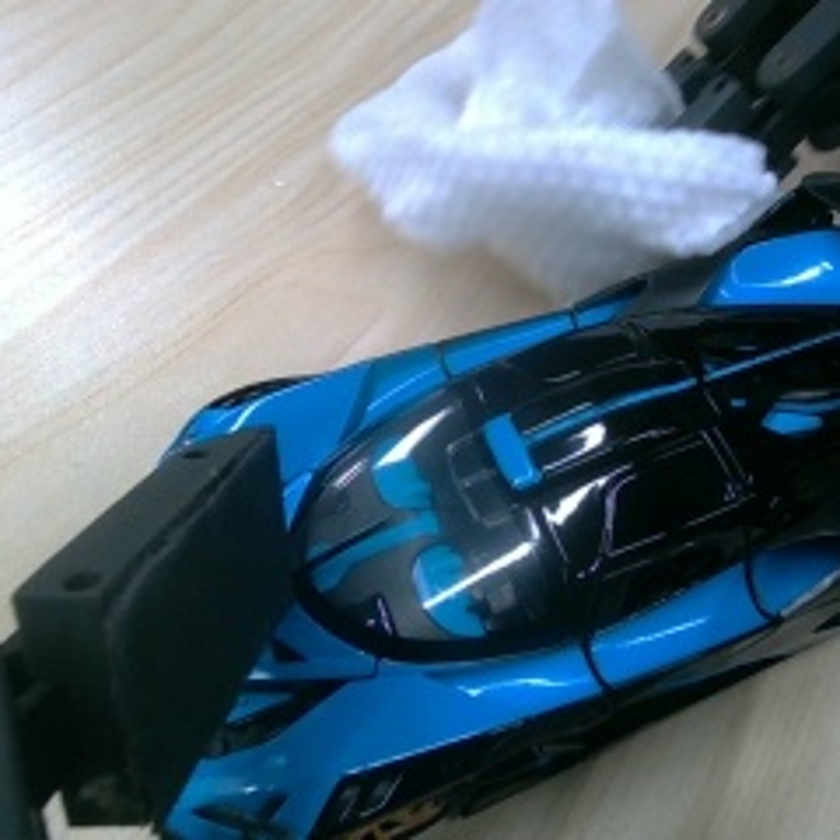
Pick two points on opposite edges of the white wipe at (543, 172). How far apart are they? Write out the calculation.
True size: about 4.9 cm
Edge pixels: (469, 247), (653, 64)
Size in pixels = sqrt((653 - 469)^2 + (247 - 64)^2) = 260 px
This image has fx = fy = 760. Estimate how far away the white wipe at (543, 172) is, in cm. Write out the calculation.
Distance = focal length * true size / size in pixels = 760 * 4.9 / 260 = 14.3 cm
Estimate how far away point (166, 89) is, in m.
0.207
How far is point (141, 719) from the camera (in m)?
0.063
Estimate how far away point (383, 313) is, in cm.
16.0
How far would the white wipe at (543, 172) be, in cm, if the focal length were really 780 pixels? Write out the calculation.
Distance = focal length * true size / size in pixels = 780 * 4.9 / 260 = 14.7 cm
